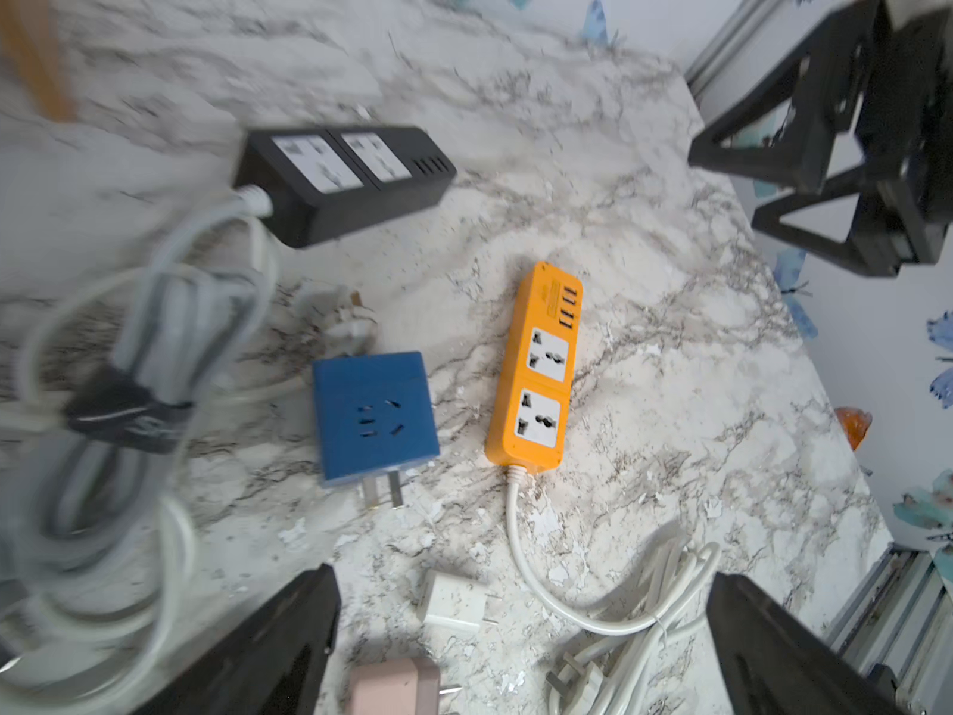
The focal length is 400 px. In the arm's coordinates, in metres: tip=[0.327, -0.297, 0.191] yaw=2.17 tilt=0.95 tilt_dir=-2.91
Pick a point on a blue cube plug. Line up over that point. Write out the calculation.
Blue cube plug: pixel (370, 391)
Spot straight below the gripper: (383, 561)
Offset right in the picture: about -0.028 m
Offset up in the picture: about 0.082 m
Picture right, in the arm's axes = (cos(yaw), sin(yaw)) = (cos(2.17), sin(2.17)) = (-0.564, 0.826)
Picture up, in the arm's axes = (-sin(yaw), cos(yaw)) = (-0.826, -0.564)
Move = offset right * picture right + offset up * picture up = -0.028 * (-0.564, 0.826) + 0.082 * (-0.826, -0.564) = (-0.052, -0.069) m
New position = tip + move = (0.327, -0.297) + (-0.052, -0.069) = (0.275, -0.366) m
Distance to move = sqrt((-0.052)^2 + (-0.069)^2) = 0.086 m
Lined up to begin with (within 0.02 m)? 0.086 >= 0.02, so no
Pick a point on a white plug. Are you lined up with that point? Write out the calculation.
White plug: pixel (453, 604)
Spot straight below the gripper: (383, 561)
Offset right in the picture: about 0.039 m
Offset up in the picture: about -0.022 m
Picture right, in the arm's axes = (cos(yaw), sin(yaw)) = (cos(2.17), sin(2.17)) = (-0.564, 0.826)
Picture up, in the arm's axes = (-sin(yaw), cos(yaw)) = (-0.826, -0.564)
Move = offset right * picture right + offset up * picture up = 0.039 * (-0.564, 0.826) + (-0.022) * (-0.826, -0.564) = (-0.004, 0.045) m
New position = tip + move = (0.327, -0.297) + (-0.004, 0.045) = (0.323, -0.252) m
Distance to move = sqrt((-0.004)^2 + 0.045^2) = 0.045 m
Lined up (within 0.02 m)? 0.045 >= 0.02, so no
